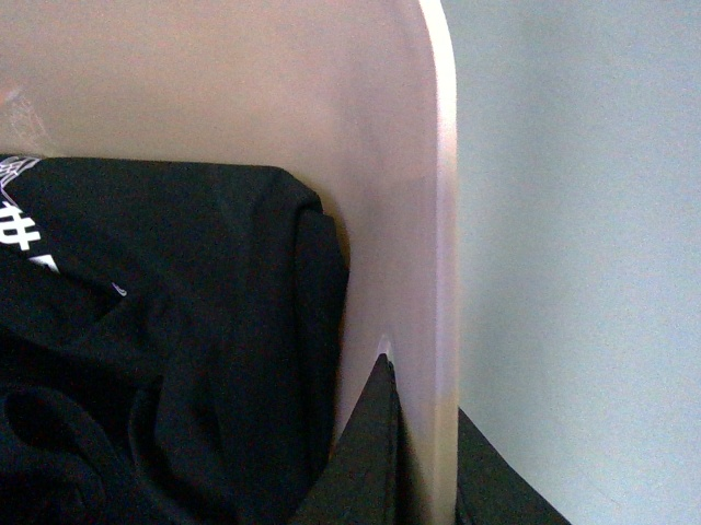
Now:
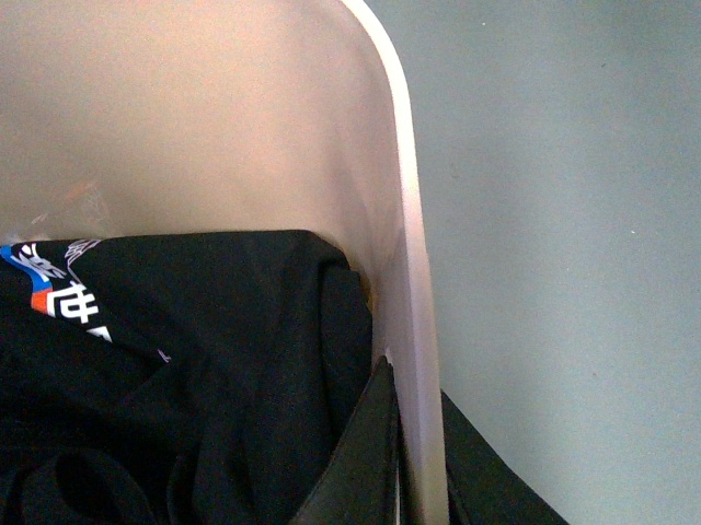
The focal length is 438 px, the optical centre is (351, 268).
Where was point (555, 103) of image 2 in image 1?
out of view
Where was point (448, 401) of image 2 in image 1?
on the gripper
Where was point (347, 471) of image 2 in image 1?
on the gripper
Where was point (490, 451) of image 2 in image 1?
on the gripper
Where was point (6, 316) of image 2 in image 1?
out of view
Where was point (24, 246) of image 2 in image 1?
out of view
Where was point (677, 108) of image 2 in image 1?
out of view
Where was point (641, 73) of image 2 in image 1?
out of view
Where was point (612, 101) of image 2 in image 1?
out of view
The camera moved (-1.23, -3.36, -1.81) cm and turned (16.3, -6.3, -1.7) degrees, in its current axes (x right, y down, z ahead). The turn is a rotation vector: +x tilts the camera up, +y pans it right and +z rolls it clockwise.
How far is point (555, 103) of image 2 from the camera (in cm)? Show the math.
Same point in image 1: out of view, so can't triangulate
Depth ≈ 48.9 cm
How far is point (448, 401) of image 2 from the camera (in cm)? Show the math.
Same point in image 1: it moves with the camera, so can't triangulate
Depth ≈ 8.1 cm
